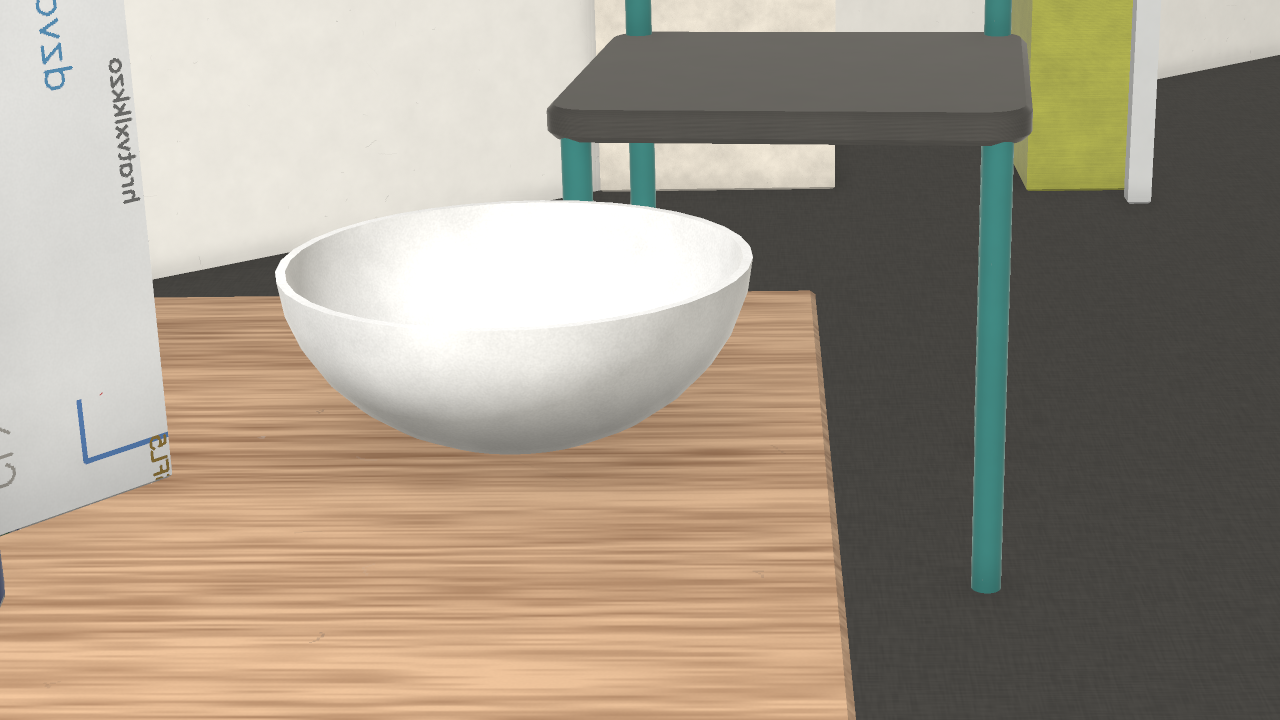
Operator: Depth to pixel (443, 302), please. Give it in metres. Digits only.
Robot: 0.72
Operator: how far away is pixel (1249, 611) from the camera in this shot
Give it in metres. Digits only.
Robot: 1.96
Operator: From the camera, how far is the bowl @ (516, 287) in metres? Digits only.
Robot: 0.73
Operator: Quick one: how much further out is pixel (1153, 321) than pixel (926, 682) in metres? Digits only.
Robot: 0.95
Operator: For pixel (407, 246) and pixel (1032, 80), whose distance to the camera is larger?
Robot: pixel (1032, 80)
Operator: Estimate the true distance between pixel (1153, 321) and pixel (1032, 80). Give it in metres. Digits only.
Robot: 0.73
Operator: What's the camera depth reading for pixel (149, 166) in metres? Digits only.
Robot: 3.06
